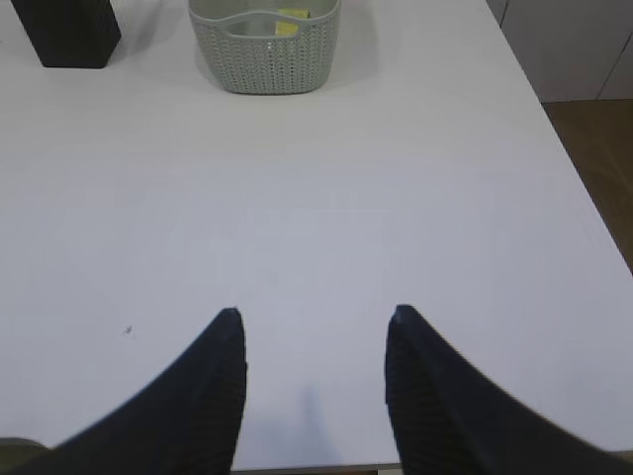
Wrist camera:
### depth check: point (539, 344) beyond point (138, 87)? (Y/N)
N

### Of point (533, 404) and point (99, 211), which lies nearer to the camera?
point (533, 404)

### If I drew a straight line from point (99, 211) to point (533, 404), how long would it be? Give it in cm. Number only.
37.5

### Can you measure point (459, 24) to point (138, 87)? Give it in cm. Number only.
39.9

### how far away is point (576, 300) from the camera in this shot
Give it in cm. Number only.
37.3

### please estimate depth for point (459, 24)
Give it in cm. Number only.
62.1

